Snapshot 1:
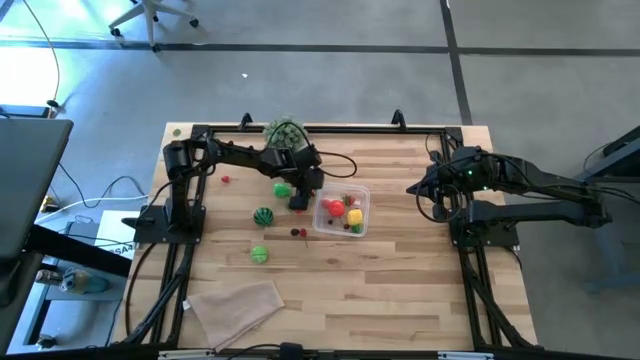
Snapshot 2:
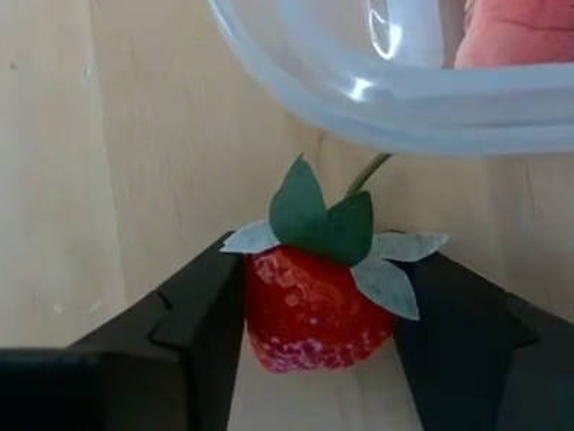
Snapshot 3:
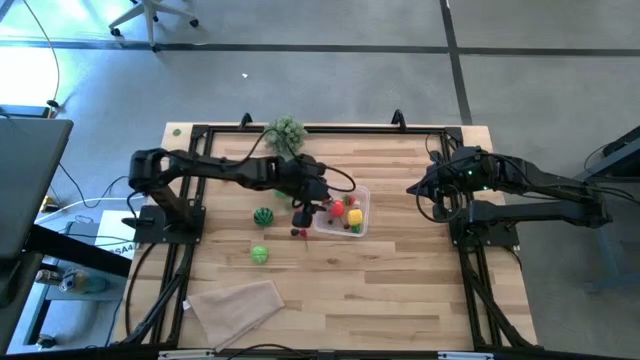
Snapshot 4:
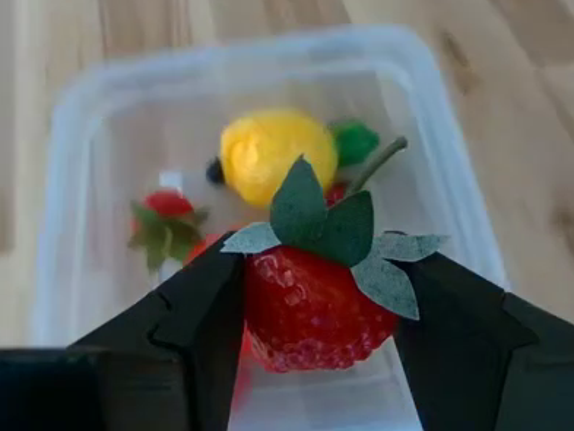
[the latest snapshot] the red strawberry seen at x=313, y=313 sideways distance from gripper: Left 0.004 metres.
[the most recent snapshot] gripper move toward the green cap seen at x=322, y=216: Left 0.002 metres, up 0.014 metres, back 0.009 metres.
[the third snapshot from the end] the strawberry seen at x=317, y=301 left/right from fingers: Left 0.003 metres.
